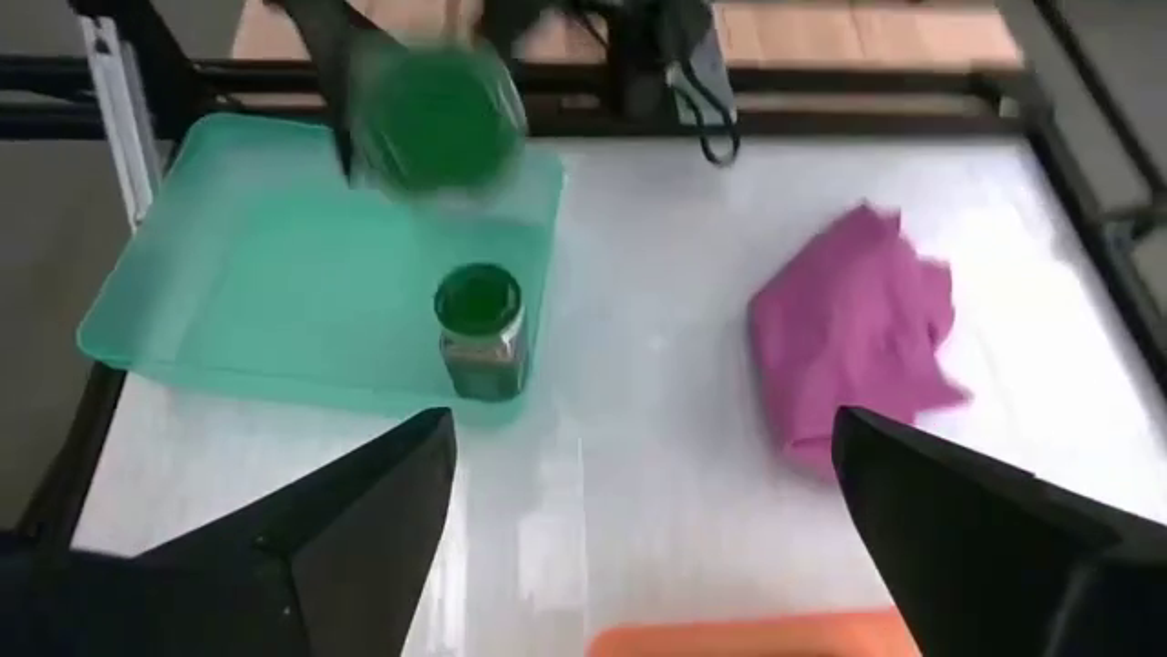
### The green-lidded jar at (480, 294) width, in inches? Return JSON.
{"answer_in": 1.6}

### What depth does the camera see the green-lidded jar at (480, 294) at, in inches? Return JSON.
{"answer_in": 12.0}

